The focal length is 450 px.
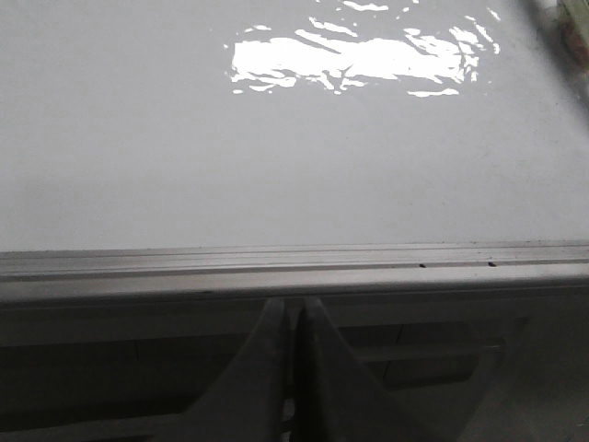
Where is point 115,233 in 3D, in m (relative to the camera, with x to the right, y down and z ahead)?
(-0.072, 0.012, 0.183)

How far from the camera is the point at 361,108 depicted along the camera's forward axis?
0.692 ft

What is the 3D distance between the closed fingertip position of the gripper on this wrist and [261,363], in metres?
0.035

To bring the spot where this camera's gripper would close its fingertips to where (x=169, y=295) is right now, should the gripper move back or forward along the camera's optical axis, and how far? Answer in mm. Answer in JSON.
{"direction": "forward", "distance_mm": 55}

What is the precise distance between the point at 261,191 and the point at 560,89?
0.160 m

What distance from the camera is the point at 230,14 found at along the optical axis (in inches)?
8.09

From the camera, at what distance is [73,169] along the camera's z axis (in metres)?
0.184

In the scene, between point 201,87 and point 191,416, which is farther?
point 201,87

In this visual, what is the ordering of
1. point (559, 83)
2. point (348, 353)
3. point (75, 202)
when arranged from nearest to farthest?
point (348, 353), point (75, 202), point (559, 83)

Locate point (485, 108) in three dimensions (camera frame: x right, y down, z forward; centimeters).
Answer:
(9.2, -4.6, 22.2)

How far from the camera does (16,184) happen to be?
0.590ft

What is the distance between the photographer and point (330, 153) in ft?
0.673

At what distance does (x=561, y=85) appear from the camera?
23.2cm

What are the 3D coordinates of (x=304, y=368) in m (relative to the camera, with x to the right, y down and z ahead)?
(0.002, 0.035, 0.095)

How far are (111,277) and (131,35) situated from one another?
4.05 inches

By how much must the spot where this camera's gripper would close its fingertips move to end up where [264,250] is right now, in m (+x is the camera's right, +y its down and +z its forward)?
(-0.012, -0.013, 0.074)

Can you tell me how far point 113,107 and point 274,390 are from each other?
6.08 inches

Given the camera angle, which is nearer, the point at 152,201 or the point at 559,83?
the point at 152,201

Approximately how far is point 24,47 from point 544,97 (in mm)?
239

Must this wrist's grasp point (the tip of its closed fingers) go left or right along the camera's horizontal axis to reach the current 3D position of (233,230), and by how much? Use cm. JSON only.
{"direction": "left", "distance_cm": 2.6}

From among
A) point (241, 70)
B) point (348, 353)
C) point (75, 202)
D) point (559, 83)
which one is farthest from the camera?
point (559, 83)

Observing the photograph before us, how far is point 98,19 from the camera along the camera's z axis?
19.5 cm

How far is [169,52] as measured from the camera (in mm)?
198

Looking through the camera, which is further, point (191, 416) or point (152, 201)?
point (152, 201)

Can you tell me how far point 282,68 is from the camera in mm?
207

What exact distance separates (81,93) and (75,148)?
24mm

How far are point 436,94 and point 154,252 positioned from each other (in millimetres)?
148
